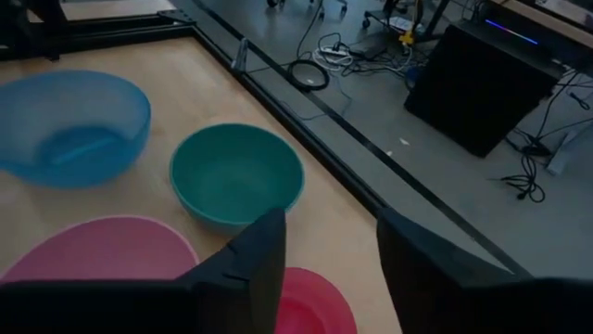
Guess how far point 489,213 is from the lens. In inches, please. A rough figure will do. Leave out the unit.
64
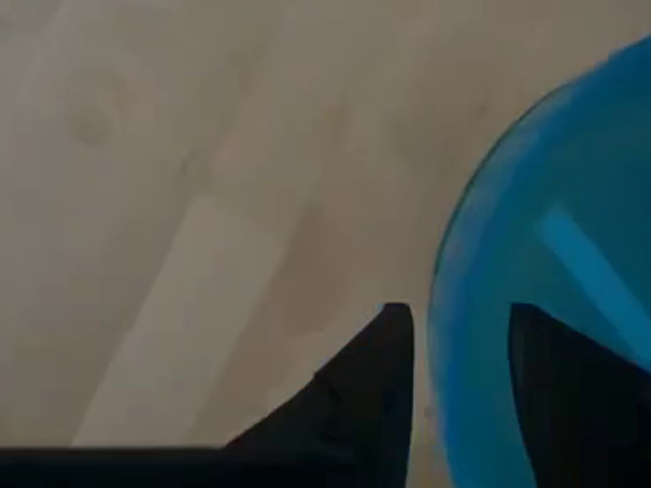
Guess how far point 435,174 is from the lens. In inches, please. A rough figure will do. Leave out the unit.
9
